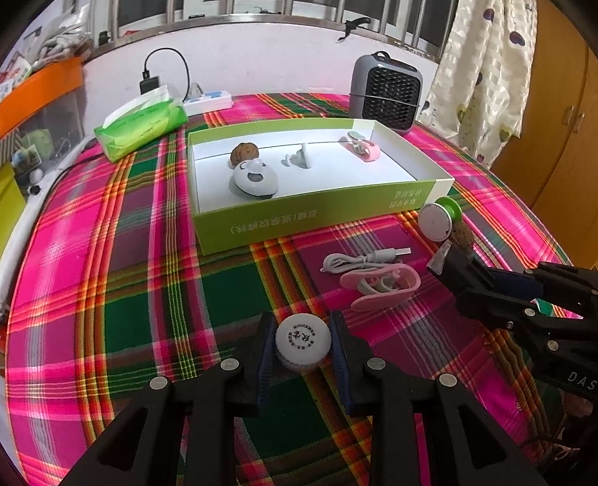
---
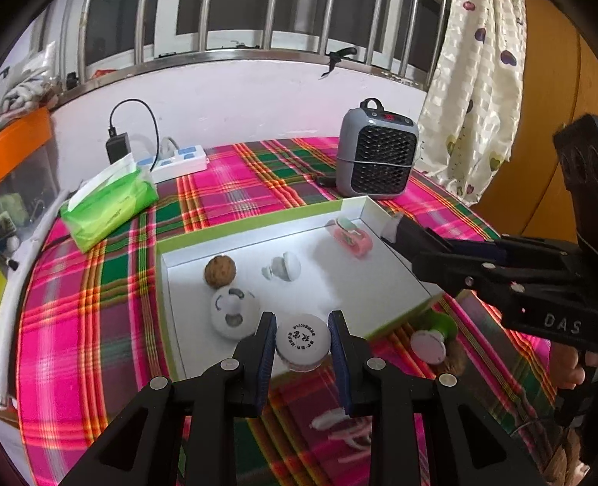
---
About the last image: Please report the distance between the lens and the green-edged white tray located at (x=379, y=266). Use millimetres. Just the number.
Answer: 242
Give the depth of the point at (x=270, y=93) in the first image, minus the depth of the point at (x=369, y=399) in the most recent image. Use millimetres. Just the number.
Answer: 435
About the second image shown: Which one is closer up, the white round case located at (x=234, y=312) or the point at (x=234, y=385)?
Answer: point at (x=234, y=385)
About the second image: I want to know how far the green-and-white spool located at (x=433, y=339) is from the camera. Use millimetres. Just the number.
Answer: 150
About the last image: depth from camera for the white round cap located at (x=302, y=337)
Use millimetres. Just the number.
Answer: 104
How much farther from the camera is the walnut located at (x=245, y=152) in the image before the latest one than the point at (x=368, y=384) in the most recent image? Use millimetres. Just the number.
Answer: 144
